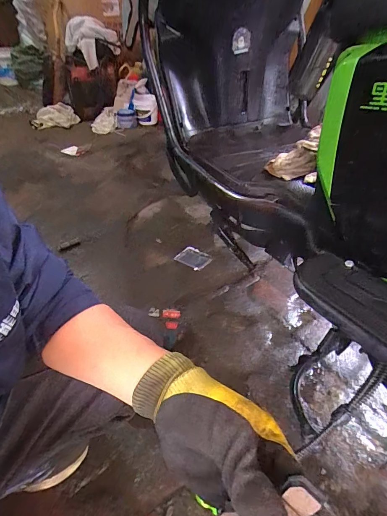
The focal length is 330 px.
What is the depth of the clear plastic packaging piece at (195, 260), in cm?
109.8
